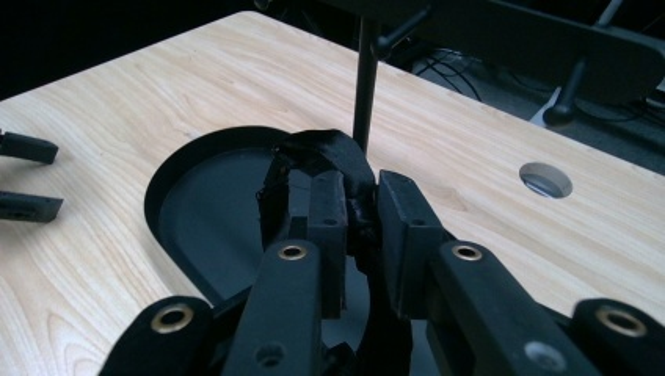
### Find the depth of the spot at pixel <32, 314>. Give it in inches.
roughly 9.5in

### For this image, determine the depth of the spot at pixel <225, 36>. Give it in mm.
roughly 535mm

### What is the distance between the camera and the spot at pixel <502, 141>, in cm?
roughly 37.5cm

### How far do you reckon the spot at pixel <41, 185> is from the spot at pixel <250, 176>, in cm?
roughly 19.7cm

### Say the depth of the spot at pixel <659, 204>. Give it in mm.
roughly 319mm

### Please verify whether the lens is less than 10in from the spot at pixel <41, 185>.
no

